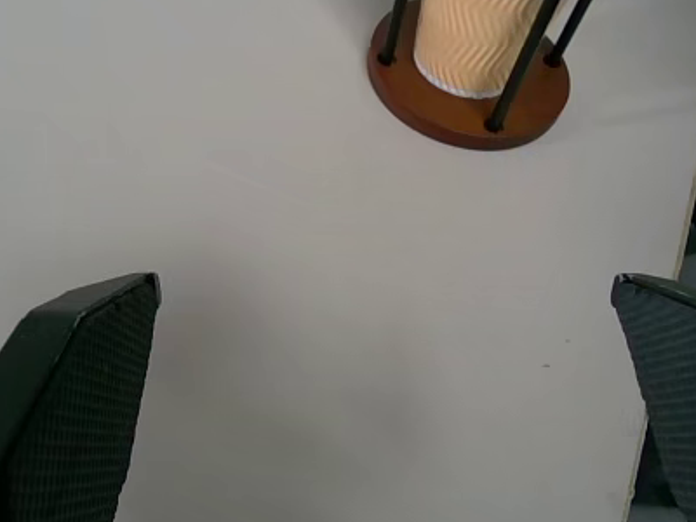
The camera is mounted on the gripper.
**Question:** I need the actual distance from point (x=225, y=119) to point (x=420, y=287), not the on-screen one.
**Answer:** Somewhere around 12.2 cm.

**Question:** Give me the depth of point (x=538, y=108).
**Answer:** It's roughly 34.1 cm from the lens.

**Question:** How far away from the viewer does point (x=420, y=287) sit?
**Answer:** Point (x=420, y=287) sits about 28.8 cm away.

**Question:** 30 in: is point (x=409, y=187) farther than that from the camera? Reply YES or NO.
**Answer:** NO

